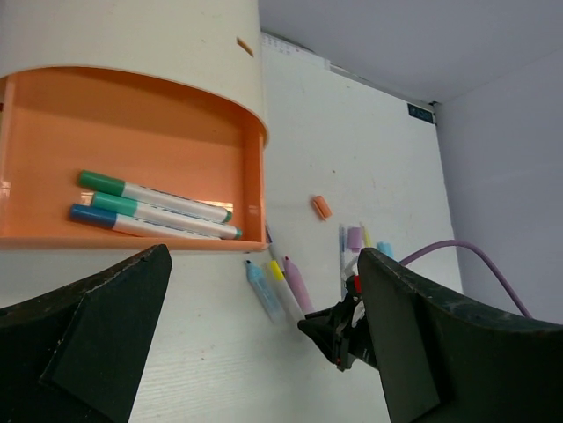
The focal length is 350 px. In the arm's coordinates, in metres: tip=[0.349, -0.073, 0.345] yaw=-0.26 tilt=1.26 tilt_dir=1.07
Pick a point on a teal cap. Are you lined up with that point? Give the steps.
Teal cap: at (118, 204)
Going straight down, the gripper lands at: (112, 294)
Error right in the picture ≈ -0.037 m
Error up in the picture ≈ 0.054 m
Picture right, in the arm's axes = (cos(yaw), sin(yaw)) = (cos(-0.26), sin(-0.26)) = (0.966, -0.257)
Picture up, in the arm's axes = (-sin(yaw), cos(yaw)) = (0.257, 0.966)
Move = error right × picture right + error up × picture up = -0.037 × (0.966, -0.257) + 0.054 × (0.257, 0.966) = (-0.022, 0.062) m
Goal = tip + move = (0.349, -0.073) + (-0.022, 0.062) = (0.327, -0.011) m
Length of the move = √((-0.022)² + 0.062²) = 0.066 m
Lined up (within 0.02 m)? 0.066 ≥ 0.02, so no
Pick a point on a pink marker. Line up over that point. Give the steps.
Pink marker: at (294, 278)
Going straight down, the gripper lands at: (112, 294)
Error right in the picture ≈ 0.259 m
Error up in the picture ≈ 0.036 m
Picture right, in the arm's axes = (cos(yaw), sin(yaw)) = (cos(-0.26), sin(-0.26)) = (0.966, -0.257)
Picture up, in the arm's axes = (-sin(yaw), cos(yaw)) = (0.257, 0.966)
Move = error right × picture right + error up × picture up = 0.259 × (0.966, -0.257) + 0.036 × (0.257, 0.966) = (0.259, -0.032) m
Goal = tip + move = (0.349, -0.073) + (0.259, -0.032) = (0.608, -0.105) m
Length of the move = √(0.259² + (-0.032)²) = 0.261 m
Already lined up (within 0.02 m)? 0.261 ≥ 0.02, so no
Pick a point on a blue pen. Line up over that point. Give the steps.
Blue pen: at (255, 275)
Going straight down, the gripper lands at: (112, 294)
Error right in the picture ≈ 0.187 m
Error up in the picture ≈ 0.035 m
Picture right, in the arm's axes = (cos(yaw), sin(yaw)) = (cos(-0.26), sin(-0.26)) = (0.966, -0.257)
Picture up, in the arm's axes = (-sin(yaw), cos(yaw)) = (0.257, 0.966)
Move = error right × picture right + error up × picture up = 0.187 × (0.966, -0.257) + 0.035 × (0.257, 0.966) = (0.190, -0.014) m
Goal = tip + move = (0.349, -0.073) + (0.190, -0.014) = (0.539, -0.087) m
Length of the move = √(0.190² + (-0.014)²) = 0.191 m
Already lined up (within 0.02 m)? 0.191 ≥ 0.02, so no
